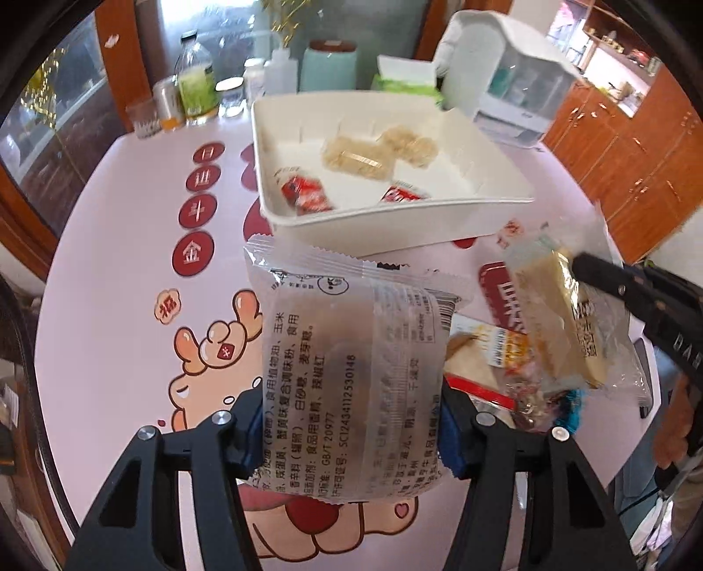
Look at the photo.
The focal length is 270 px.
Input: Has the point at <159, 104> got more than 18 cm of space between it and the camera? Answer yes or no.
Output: yes
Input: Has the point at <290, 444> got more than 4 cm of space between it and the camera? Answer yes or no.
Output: yes
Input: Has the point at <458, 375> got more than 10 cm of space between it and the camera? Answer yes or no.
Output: yes
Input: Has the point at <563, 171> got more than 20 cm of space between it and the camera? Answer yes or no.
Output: yes
